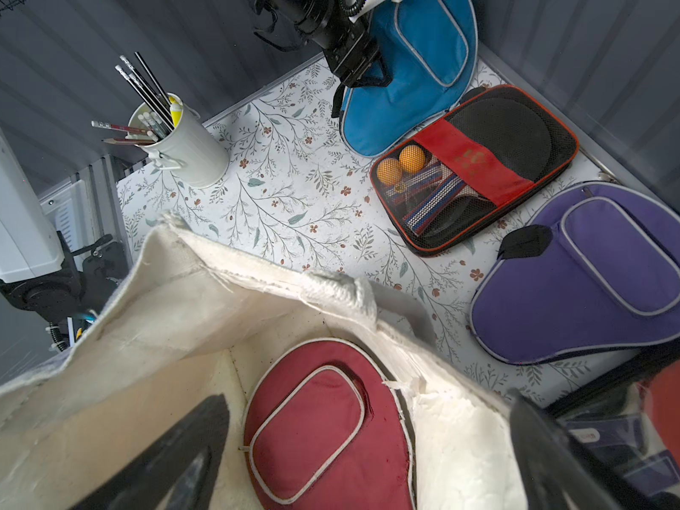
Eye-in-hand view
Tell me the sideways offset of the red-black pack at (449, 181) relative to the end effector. Right: 11 cm
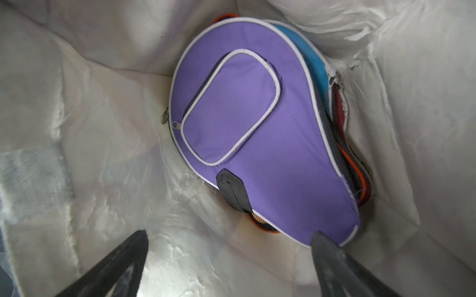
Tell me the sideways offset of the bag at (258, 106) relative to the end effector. Right: 3 cm
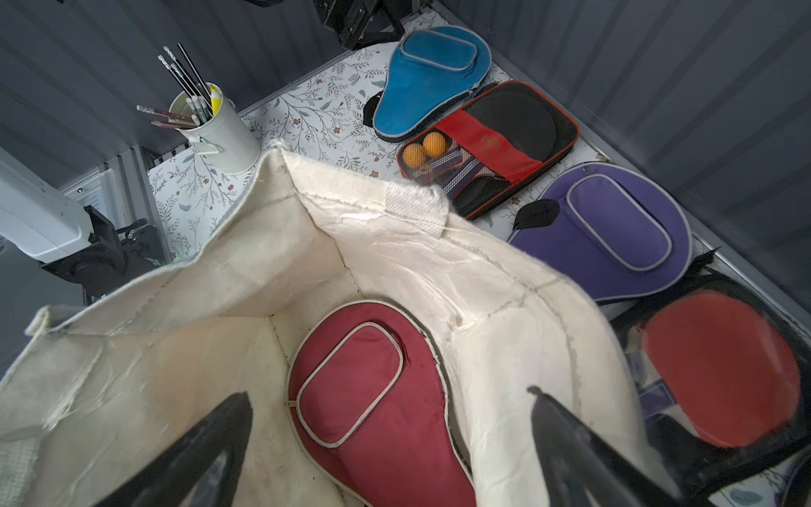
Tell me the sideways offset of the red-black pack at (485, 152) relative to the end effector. Right: 15 cm
